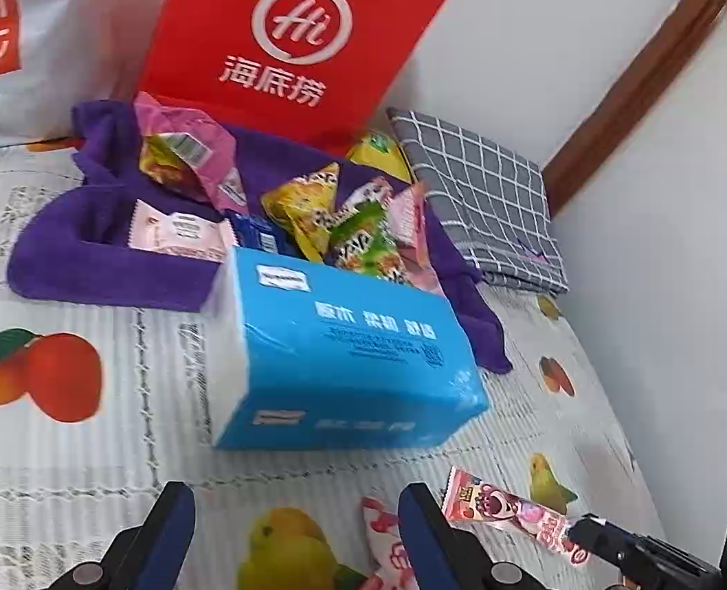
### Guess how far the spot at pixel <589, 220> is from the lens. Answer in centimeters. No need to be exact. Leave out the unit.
71

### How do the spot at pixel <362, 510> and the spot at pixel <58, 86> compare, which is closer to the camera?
spot at pixel <362, 510>

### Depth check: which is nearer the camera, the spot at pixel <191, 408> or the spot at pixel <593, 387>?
spot at pixel <191, 408>

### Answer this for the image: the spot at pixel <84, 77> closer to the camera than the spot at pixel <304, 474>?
No.

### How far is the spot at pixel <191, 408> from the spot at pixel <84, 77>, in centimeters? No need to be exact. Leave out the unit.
29

